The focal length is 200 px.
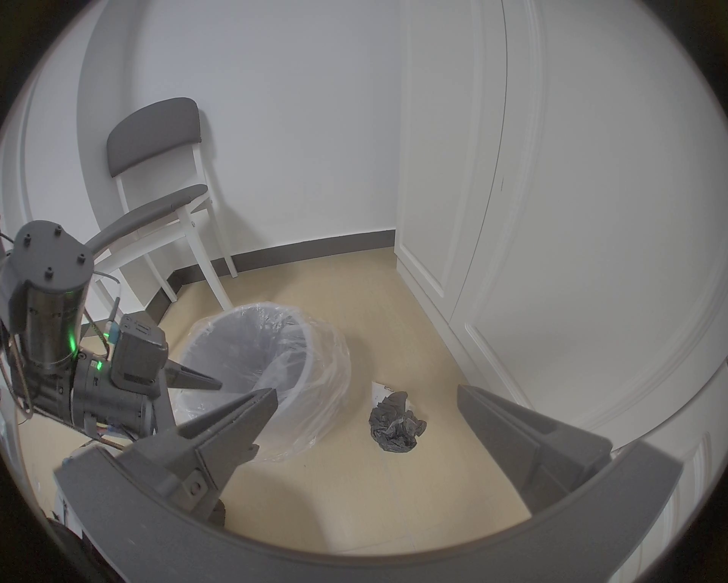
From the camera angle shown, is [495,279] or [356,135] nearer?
[495,279]

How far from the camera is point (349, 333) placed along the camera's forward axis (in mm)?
586

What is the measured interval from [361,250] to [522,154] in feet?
2.677

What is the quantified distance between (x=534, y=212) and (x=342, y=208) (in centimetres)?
74.3

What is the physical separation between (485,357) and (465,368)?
0.114m

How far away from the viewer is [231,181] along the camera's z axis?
616 millimetres

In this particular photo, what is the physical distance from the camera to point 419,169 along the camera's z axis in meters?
0.467

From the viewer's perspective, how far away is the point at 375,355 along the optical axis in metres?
0.525

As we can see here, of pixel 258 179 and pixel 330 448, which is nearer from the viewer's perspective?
pixel 330 448

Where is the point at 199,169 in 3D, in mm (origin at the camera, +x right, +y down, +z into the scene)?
(-598, -448, 504)

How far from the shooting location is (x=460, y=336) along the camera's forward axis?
0.437 metres

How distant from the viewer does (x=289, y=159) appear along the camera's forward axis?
636 millimetres

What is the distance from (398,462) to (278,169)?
974mm

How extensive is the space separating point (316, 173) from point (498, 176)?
0.672 metres

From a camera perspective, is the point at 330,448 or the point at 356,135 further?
the point at 356,135

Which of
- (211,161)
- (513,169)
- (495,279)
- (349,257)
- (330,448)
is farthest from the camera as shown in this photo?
(349,257)

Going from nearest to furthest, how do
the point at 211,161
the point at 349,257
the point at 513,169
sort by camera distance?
the point at 513,169, the point at 211,161, the point at 349,257

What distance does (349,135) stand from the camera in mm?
635

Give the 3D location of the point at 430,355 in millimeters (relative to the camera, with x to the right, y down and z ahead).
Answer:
(187, 176, 519)

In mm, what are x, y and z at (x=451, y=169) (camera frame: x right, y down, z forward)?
(183, -258, 352)

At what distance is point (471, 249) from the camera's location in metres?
0.356

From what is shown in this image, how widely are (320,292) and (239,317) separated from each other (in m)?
0.417

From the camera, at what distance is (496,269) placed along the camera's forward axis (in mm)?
303
